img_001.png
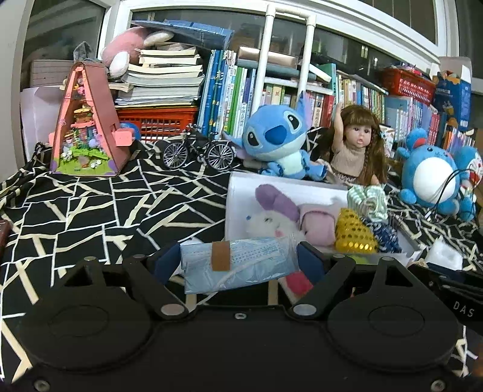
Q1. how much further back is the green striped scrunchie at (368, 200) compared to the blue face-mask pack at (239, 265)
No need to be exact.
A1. Roughly 21 centimetres.

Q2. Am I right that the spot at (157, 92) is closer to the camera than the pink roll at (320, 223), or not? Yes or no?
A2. No

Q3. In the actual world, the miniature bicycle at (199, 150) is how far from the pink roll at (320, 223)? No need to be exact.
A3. About 35 centimetres.

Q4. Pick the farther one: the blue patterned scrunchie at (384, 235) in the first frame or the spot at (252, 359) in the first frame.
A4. The blue patterned scrunchie at (384, 235) in the first frame lies farther out.

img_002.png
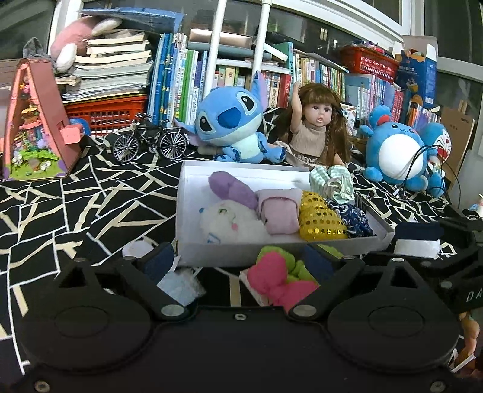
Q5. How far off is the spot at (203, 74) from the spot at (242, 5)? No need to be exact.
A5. Looks like 44 centimetres.

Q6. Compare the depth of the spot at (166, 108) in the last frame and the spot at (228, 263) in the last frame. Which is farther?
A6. I'd go with the spot at (166, 108) in the last frame.

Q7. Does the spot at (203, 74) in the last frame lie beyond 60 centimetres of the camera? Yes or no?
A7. No

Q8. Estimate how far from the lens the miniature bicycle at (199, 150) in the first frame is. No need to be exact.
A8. Roughly 54 centimetres.

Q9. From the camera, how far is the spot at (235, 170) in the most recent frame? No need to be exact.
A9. About 43 centimetres.

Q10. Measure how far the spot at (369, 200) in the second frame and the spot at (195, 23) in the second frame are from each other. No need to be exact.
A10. It's about 78 centimetres.

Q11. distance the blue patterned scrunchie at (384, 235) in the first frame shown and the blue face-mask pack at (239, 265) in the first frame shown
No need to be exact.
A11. The distance is about 26 centimetres.

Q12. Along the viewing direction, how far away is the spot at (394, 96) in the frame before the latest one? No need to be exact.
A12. 62 centimetres.

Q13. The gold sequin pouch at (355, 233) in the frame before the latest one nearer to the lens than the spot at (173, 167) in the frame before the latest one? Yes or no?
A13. Yes

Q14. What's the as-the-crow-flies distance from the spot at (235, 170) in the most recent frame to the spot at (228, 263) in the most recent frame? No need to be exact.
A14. About 23 centimetres.

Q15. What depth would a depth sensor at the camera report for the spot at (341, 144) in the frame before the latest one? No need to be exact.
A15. The spot at (341, 144) in the frame before the latest one sits about 53 centimetres away.

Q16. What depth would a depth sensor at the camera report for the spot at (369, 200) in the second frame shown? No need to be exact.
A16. 44 centimetres or so.

